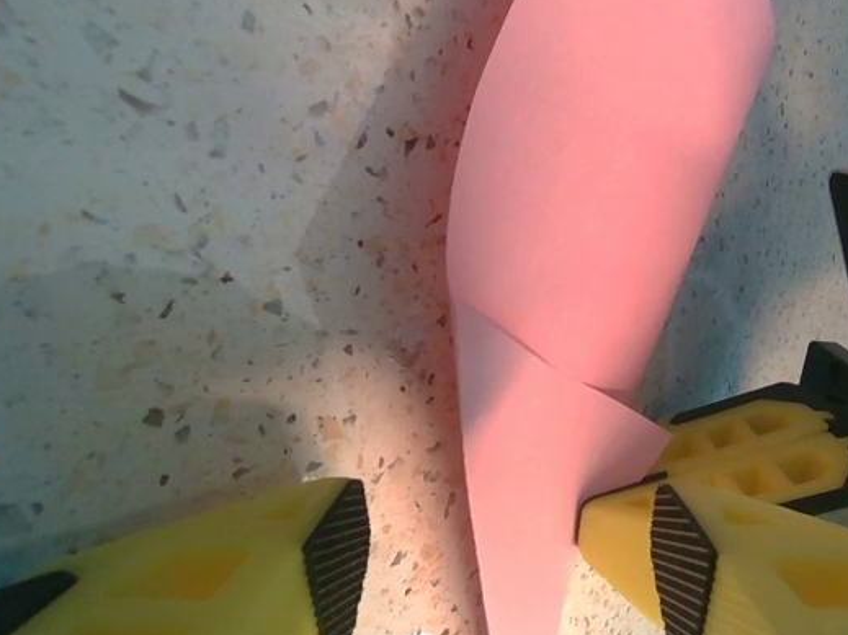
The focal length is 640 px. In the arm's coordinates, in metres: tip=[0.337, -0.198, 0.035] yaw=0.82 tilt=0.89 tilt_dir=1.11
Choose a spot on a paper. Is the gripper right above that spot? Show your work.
Paper: pixel (616, 93)
Where the gripper would land: (397, 452)
Error right in the image: about 0.062 m
Error up in the image: about 0.061 m
Image right, in the arm's axes = (cos(yaw), sin(yaw)) = (cos(0.82), sin(0.82)) = (0.682, 0.731)
Image up, in the arm's axes = (-sin(yaw), cos(yaw)) = (-0.731, 0.682)
Move = error right * image right + error up * image up = 0.062 * (0.682, 0.731) + 0.061 * (-0.731, 0.682) = (-0.002, 0.087) m
Goal = tip + move = (0.337, -0.198) + (-0.002, 0.087) = (0.335, -0.111) m
Distance to move = sqrt((-0.002)^2 + 0.087^2) = 0.087 m
Lined up (within 0.02 m)? 0.087 >= 0.02, so no
